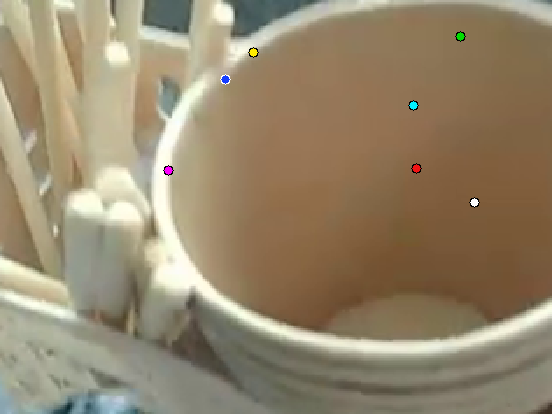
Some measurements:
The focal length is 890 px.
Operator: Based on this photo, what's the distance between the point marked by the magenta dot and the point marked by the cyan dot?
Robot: 5.2 centimeters
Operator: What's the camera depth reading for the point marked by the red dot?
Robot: 18.0 centimeters
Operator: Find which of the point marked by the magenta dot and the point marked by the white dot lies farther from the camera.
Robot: the point marked by the white dot
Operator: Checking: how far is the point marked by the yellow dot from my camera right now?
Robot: 15.6 centimeters
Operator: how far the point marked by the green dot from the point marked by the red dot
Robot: 3.2 centimeters
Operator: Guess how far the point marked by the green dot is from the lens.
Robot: 15.7 centimeters
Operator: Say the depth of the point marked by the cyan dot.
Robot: 17.0 centimeters
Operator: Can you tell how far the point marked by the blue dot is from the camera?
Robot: 15.5 centimeters
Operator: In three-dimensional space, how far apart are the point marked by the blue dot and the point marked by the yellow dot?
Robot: 0.7 centimeters
